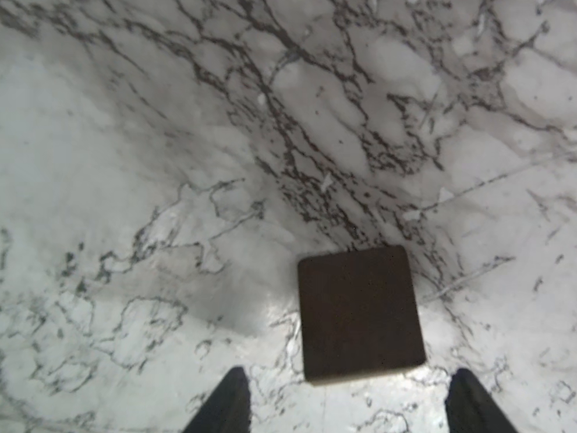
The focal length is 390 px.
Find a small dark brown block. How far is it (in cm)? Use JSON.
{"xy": [360, 324], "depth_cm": 9.7}
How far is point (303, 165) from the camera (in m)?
0.099
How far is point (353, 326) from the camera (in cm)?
9.7
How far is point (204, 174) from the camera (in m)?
0.097
